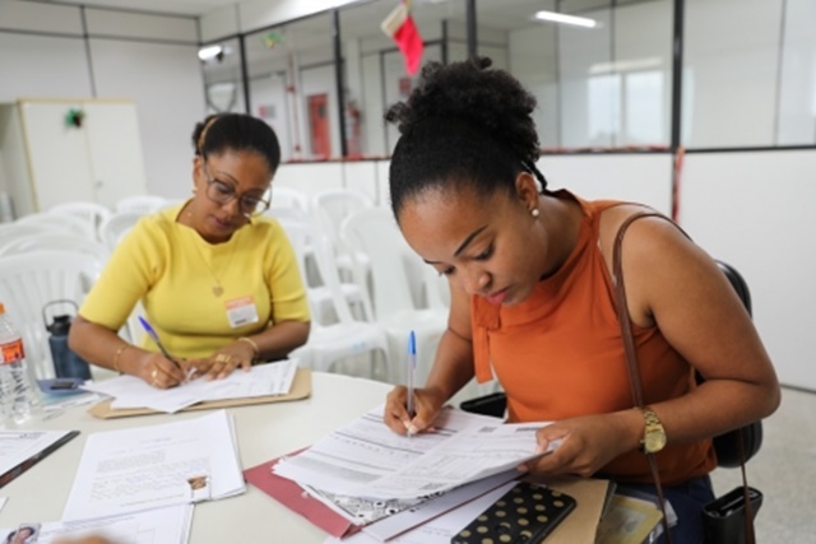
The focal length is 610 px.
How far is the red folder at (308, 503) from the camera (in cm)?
92.5
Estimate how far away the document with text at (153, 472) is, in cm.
104.4
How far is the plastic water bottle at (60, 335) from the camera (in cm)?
180.7
